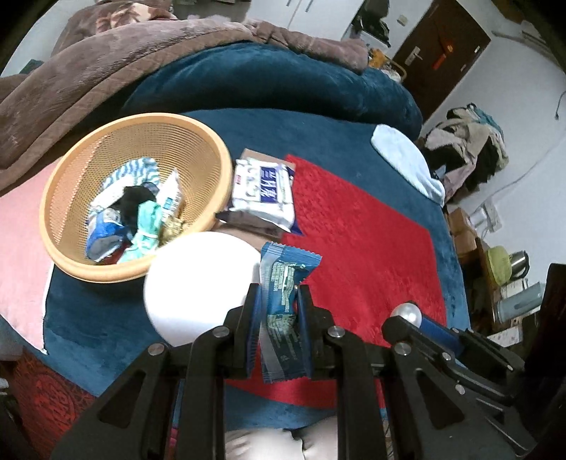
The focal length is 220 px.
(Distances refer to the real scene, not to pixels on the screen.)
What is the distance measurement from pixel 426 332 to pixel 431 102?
2.80m

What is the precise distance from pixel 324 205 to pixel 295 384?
0.32m

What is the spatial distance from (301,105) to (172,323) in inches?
26.24

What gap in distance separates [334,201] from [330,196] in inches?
0.51

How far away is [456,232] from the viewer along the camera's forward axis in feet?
4.11

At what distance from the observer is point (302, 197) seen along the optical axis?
418mm

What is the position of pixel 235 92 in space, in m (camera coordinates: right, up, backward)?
(-0.124, 0.377, -0.474)

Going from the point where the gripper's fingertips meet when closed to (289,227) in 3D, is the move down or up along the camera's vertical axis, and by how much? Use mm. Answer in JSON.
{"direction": "up", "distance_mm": 44}

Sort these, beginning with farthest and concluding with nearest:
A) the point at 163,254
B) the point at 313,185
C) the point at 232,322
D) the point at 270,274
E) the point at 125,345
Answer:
1. the point at 313,185
2. the point at 125,345
3. the point at 163,254
4. the point at 270,274
5. the point at 232,322

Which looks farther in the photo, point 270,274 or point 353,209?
point 353,209

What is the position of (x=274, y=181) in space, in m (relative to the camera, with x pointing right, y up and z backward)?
(-0.009, 0.064, -0.251)

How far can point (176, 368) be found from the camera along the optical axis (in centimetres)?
6.4

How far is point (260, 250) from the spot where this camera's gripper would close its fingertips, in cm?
11.4

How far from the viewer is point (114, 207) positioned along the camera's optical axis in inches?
8.93

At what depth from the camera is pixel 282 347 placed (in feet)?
0.34

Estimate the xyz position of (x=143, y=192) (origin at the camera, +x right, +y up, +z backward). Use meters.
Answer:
(-0.189, 0.059, -0.250)

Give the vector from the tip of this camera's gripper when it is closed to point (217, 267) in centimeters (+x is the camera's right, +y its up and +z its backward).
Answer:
(-4.6, 1.2, -2.0)

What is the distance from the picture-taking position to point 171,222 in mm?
263

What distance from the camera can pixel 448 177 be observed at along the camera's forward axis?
1.26 metres

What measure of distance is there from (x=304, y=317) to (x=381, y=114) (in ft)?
2.91

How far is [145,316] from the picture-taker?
0.738 feet

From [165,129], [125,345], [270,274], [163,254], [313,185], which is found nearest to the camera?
[270,274]

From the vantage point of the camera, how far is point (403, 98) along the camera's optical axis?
73.3 cm

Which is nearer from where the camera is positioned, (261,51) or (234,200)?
(234,200)

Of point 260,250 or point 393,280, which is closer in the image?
point 260,250

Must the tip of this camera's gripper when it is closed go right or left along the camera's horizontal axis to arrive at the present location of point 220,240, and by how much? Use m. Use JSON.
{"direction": "left", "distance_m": 0.048}

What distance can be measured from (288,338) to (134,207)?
0.814ft
